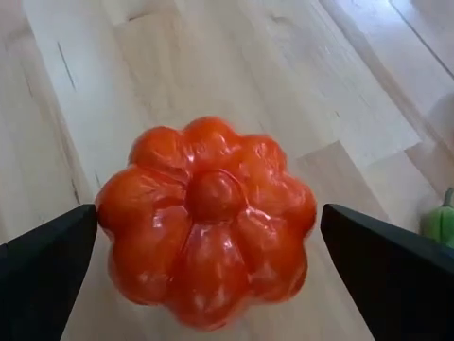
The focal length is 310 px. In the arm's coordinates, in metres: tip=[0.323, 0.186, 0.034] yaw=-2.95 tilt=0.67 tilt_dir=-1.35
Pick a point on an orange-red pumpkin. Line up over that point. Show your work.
Orange-red pumpkin: pixel (207, 220)
Going straight down, the gripper lands at: (217, 220)
Gap right in the image ≈ -0.004 m
Gap up in the image ≈ -0.001 m
Image right, in the arm's axes = (cos(yaw), sin(yaw)) = (cos(-2.95), sin(-2.95)) = (-0.982, -0.190)
Image up, in the arm's axes = (-sin(yaw), cos(yaw)) = (0.190, -0.982)
Move = gap right * image right + gap up * image up = -0.004 * (-0.982, -0.190) + (-0.001) * (0.190, -0.982) = (0.004, 0.002) m
Goal = tip + move = (0.323, 0.186) + (0.004, 0.002) = (0.327, 0.188) m
Distance to move = sqrt(0.004^2 + 0.002^2) = 0.004 m
Already lined up (within 0.02 m)? 0.004 < 0.02, so yes
